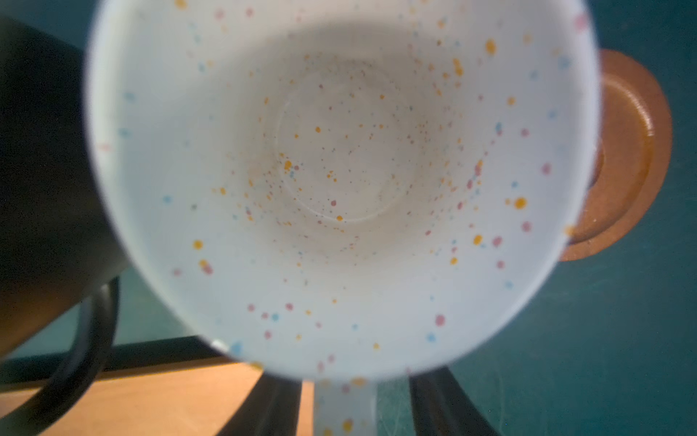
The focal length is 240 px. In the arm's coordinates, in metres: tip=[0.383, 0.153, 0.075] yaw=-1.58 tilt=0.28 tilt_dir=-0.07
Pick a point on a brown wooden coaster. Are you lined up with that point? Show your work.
Brown wooden coaster: at (632, 159)
Going straight down, the gripper lands at: (345, 266)
Offset right in the image ≈ 0.164 m
Offset up in the image ≈ 0.063 m
Image right, in the arm's axes = (cos(yaw), sin(yaw)) = (cos(-1.58), sin(-1.58)) = (-0.009, -1.000)
Image up, in the arm's axes = (-sin(yaw), cos(yaw)) = (1.000, -0.009)
Move = offset right × image right + offset up × image up = 0.164 × (-0.009, -1.000) + 0.063 × (1.000, -0.009) = (0.062, -0.165) m
Goal = tip + move = (0.383, 0.153) + (0.062, -0.165) = (0.445, -0.012) m
Length of the move = √(0.062² + (-0.165)²) = 0.176 m
Lined up (within 0.02 m)? 0.176 ≥ 0.02, so no
